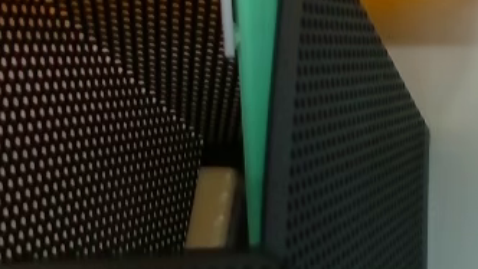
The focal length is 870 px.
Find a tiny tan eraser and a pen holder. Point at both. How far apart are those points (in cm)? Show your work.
Tiny tan eraser: at (216, 184), depth ~ 24.2 cm
Pen holder: at (85, 101), depth ~ 21.3 cm
Offset across the image ~ 3.2 cm
Depth offset = 24.2 - 21.3 = 2.9 cm
Distance = sqrt(offset across the image**2 + depth offset**2) = sqrt(3.2**2 + 2.9**2) = 4.3 cm
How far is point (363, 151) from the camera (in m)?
0.19
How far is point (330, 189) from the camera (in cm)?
16.8
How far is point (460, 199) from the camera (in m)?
0.25
